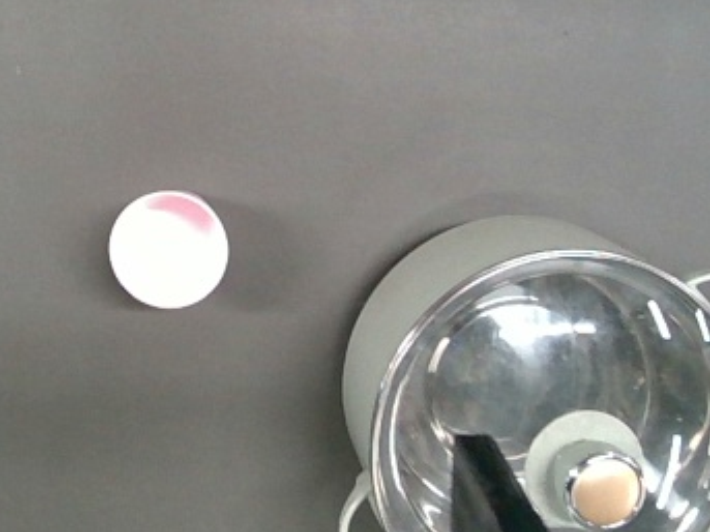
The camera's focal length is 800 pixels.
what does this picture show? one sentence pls A pale grey-green pot with a clear lid sits on a dark grey surface, with a round white object with a pink patch to its left.
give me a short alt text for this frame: Lidded pot and round white object
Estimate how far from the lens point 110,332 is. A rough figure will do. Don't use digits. sixty centimetres
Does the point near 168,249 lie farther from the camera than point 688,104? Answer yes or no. no
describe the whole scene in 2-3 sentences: The camera looks down on a plain dark grey surface. A pale pot with a shiny see-through lid is at the lower right, partly cut off by the frame, with a dark piece, probably part of the gripper, poking in over it from the bottom edge. To the left is a round, bright white object with a pink patch near its upper edge.
